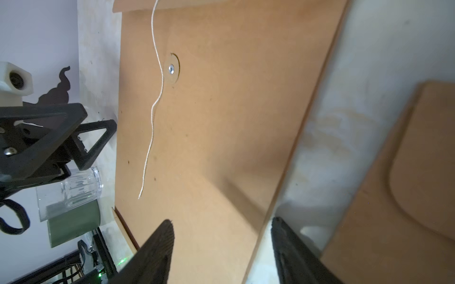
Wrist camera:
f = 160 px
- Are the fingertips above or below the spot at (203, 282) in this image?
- above
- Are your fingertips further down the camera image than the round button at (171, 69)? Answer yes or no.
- yes
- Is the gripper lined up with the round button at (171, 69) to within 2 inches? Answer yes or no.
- no
